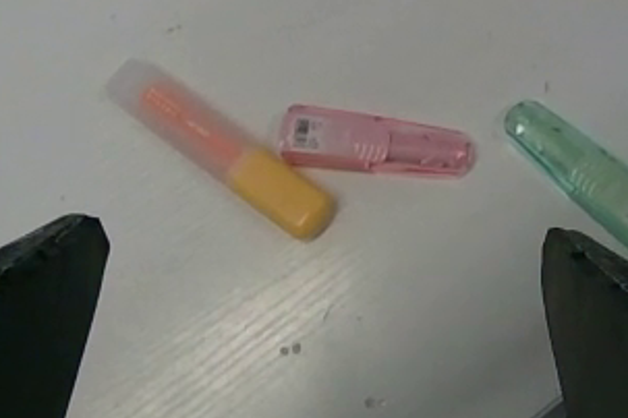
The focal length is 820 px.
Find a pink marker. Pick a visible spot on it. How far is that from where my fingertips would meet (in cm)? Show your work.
Where the fingertips would meet: pixel (317, 241), depth ≈ 14.9 cm
Pink marker: pixel (376, 137), depth ≈ 36.0 cm
Ahead = object depth - fingertip depth = 36.0 - 14.9 = 21.1 cm
Right of the fingertips ≈ 1.7 cm
Down from the fingertips ≈ -2.2 cm
Total distance = √(ahead² + right² + down²) = √(21.1² + 1.7² + (-2.2)²) = 21.3 cm
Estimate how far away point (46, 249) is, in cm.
12.5
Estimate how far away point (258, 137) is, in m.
0.375
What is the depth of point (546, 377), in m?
0.344
